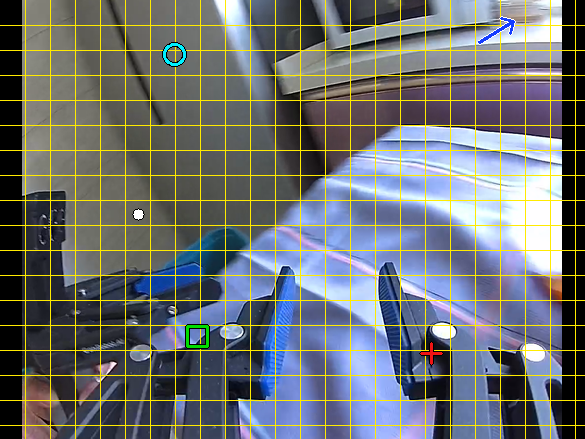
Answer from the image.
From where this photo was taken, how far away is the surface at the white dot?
139.3 cm
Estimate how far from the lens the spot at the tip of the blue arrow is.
51.5 cm
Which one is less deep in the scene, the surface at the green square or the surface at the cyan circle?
The surface at the green square
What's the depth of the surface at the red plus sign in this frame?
6.9 cm
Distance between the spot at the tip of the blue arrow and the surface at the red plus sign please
88.5 cm
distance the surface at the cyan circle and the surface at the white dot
90.9 cm
